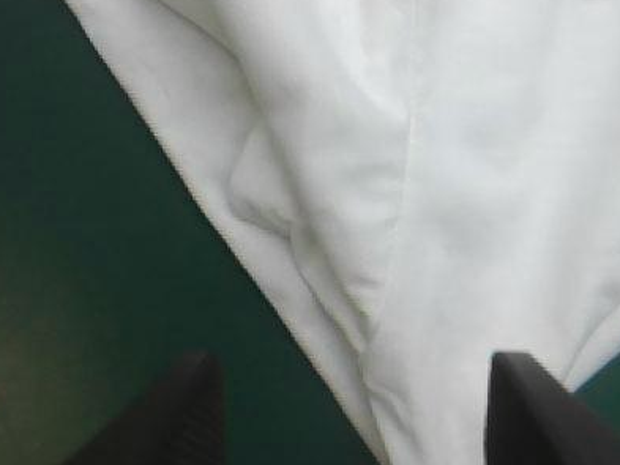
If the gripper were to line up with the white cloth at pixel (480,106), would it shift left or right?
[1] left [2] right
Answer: 2
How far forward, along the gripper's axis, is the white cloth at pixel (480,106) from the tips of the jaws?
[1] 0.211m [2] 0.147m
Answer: 2
